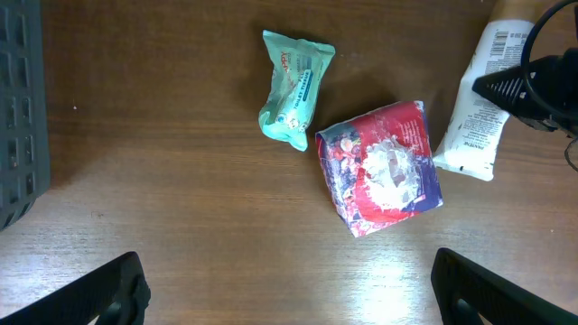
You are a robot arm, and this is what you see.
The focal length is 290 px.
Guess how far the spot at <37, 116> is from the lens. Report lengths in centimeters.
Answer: The depth is 31.1 centimeters.
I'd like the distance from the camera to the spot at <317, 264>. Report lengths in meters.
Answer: About 0.402 meters from the camera.
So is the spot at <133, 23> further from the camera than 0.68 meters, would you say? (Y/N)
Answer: N.
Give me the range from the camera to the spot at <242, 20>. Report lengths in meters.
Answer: Roughly 0.336 meters from the viewpoint.
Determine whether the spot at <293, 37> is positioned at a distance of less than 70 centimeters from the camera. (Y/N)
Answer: Y.
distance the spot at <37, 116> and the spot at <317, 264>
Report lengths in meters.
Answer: Estimated: 0.374 meters.
